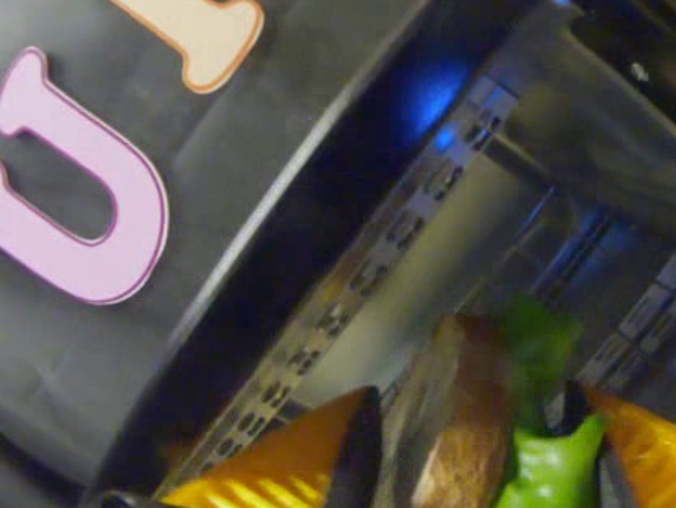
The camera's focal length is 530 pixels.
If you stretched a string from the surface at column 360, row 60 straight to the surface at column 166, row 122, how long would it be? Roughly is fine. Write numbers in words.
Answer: Two hundred forty millimetres.
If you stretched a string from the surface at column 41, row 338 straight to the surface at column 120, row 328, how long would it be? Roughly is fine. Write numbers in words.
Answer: One hundred fifty-seven millimetres.
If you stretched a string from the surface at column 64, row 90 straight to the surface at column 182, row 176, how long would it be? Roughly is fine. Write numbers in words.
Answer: Two hundred four millimetres.
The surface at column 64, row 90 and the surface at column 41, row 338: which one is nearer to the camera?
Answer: The surface at column 64, row 90.
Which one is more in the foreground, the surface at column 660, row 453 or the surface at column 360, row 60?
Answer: The surface at column 660, row 453.
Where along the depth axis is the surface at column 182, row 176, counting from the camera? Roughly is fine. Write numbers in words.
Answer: Six hundred six millimetres.
